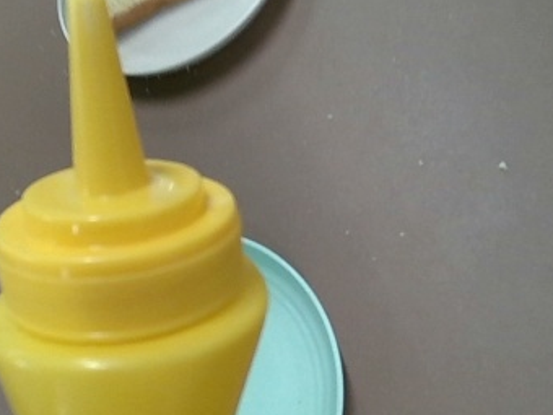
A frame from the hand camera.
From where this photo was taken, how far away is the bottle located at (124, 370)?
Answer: I'd say 0.079 m.
